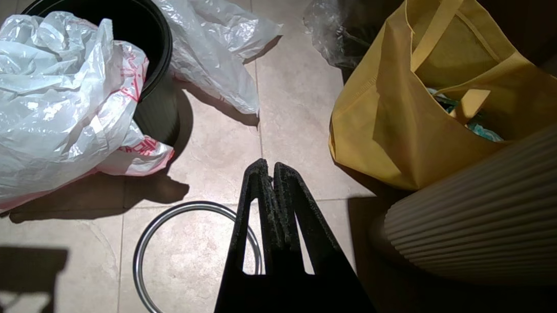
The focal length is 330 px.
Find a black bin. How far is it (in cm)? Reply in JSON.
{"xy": [141, 28], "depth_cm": 56.7}
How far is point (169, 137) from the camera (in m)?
0.69
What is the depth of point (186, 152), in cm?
74.3
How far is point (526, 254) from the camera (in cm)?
36.7
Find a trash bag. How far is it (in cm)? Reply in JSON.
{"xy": [47, 86], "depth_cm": 41.9}
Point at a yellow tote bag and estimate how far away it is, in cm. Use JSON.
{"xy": [441, 49], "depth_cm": 49.8}
